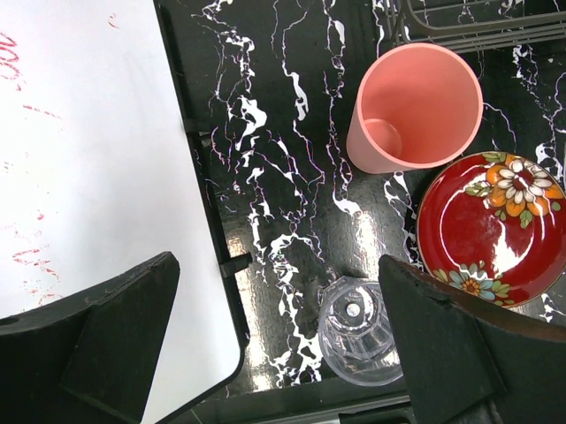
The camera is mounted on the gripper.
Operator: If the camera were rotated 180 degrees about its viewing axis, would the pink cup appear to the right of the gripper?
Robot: no
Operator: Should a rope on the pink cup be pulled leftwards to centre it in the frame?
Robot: yes
